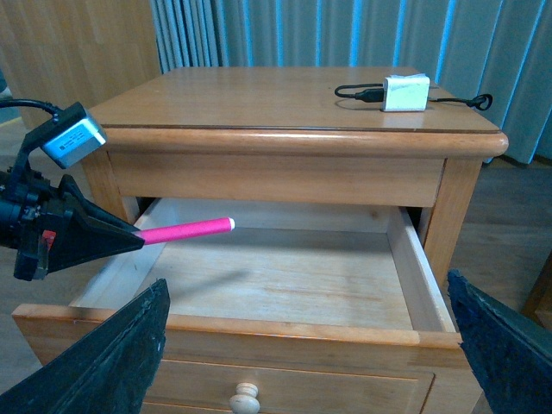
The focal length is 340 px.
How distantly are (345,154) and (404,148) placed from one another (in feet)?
0.195

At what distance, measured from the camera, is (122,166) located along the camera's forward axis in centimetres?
40.3

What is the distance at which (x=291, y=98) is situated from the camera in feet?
1.561

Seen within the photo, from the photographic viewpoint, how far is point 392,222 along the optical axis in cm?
49.8

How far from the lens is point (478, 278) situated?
36.65 inches

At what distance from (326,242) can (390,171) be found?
17.7 cm

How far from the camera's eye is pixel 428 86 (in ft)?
1.279

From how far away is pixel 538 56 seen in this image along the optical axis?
130.1 centimetres

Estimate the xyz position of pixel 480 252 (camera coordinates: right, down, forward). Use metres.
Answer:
(0.619, 0.125, 1.032)

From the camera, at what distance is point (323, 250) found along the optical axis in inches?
19.75

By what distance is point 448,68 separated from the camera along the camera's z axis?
132.3 cm

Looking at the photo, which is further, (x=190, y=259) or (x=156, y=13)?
(x=156, y=13)

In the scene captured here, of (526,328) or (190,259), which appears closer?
(526,328)

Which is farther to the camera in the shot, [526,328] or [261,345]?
[261,345]

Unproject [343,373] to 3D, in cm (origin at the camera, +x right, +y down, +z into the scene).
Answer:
(5.2, 12.6, 26.5)

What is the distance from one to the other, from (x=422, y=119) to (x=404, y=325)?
23.1 centimetres

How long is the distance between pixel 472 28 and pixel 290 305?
1.335 m
